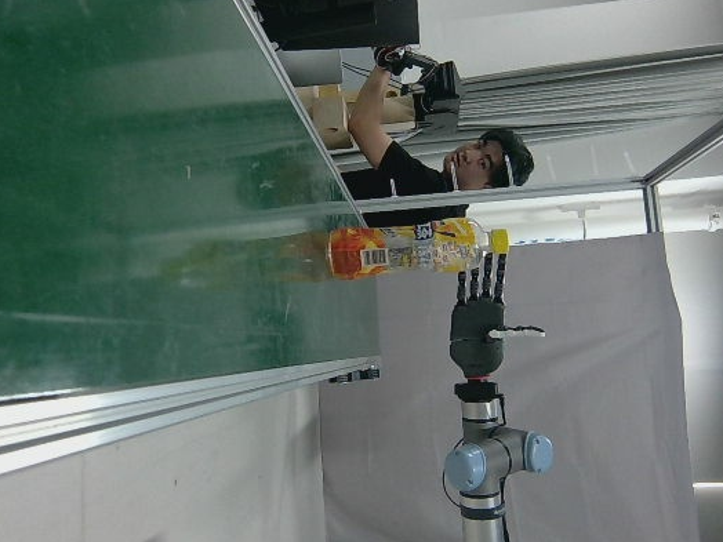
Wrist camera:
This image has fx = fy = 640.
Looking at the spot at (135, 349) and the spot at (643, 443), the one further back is the spot at (643, 443).
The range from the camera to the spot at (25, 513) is 496 mm.
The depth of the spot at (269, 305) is 501 mm.
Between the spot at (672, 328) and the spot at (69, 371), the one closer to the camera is the spot at (69, 371).
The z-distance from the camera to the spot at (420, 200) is 1798 mm.
